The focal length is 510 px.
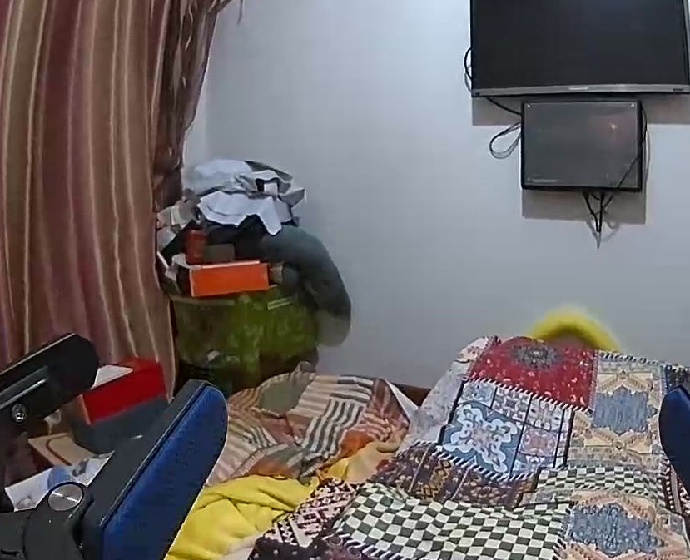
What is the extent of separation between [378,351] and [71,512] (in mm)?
1975

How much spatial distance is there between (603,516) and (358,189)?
5.207 feet

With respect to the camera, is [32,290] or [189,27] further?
[189,27]

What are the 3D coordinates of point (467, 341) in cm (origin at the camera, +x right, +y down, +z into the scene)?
(43.7, 22.6, 181.9)

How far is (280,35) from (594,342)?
5.844 feet

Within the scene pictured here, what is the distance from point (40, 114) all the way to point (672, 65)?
217.0cm

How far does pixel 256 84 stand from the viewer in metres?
2.168

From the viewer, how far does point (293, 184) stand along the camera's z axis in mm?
1923

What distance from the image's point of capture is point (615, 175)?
1371 mm

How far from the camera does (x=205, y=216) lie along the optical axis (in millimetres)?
1850

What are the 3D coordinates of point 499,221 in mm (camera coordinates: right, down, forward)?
(520, -196, 1676)

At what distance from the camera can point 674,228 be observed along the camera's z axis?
1.354 meters

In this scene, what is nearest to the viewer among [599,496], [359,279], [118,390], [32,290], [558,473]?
[599,496]

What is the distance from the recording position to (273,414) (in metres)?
1.282

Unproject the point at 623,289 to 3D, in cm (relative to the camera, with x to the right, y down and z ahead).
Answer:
(88.7, 4.3, 148.0)

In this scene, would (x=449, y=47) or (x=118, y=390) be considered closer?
(x=118, y=390)

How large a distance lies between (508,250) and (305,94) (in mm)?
1047

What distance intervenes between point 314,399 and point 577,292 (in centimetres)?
91.4

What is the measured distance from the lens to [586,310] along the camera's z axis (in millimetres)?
1561

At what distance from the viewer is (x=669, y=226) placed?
4.472 feet

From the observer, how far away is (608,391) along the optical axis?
860mm

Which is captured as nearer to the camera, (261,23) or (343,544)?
(343,544)

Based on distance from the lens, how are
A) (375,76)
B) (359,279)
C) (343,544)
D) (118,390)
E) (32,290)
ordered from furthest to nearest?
(359,279)
(375,76)
(32,290)
(118,390)
(343,544)
